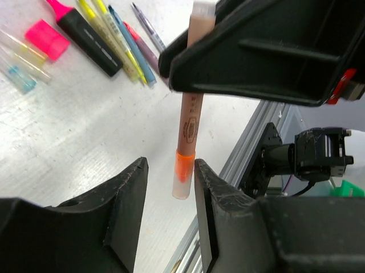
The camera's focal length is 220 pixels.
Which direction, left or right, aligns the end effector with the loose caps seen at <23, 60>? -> left
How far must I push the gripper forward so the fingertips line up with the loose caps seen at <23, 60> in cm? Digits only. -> 9.9
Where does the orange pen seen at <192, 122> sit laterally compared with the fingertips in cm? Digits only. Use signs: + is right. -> 1.3
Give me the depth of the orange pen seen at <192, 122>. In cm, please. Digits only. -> 12.0
